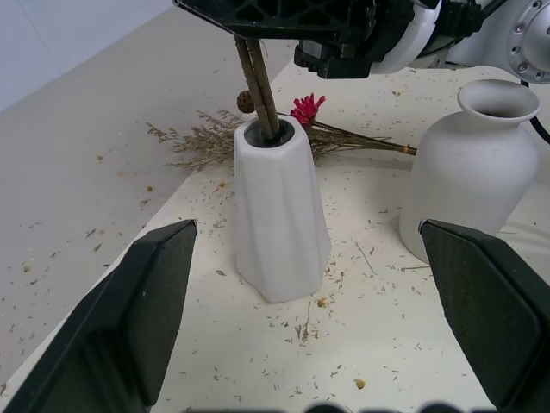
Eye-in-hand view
What's the camera depth reading for pixel 16,88 in cm? Round it. Just the number.
Answer: 54
Any idea how far pixel 12,353 is from pixel 384,391 in cm? Round it. Just the number.
Answer: 28
How far from pixel 520,71 is pixel 107,31 in cm? Round it. Just the number.
Answer: 70
does the camera sit more than 3 centimetres from pixel 476,370
Answer yes or no.
Answer: Yes
camera to pixel 12,353 distance pls
Use cm. Round it. Just the number.
Answer: 26
How far is pixel 520,71 from where the picture was taken in cm? Round it. Just the number.
Answer: 21
